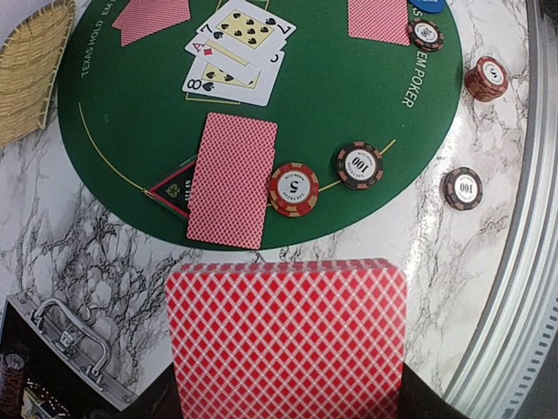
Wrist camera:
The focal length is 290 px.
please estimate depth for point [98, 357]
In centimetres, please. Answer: 25.2 centimetres.
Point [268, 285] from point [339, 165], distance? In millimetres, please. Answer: 186 millimetres.
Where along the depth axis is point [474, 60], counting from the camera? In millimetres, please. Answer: 247 millimetres.
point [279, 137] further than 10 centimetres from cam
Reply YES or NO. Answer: YES.
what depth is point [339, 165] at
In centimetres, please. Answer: 23.8 centimetres.
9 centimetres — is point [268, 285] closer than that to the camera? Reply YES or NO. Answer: YES.
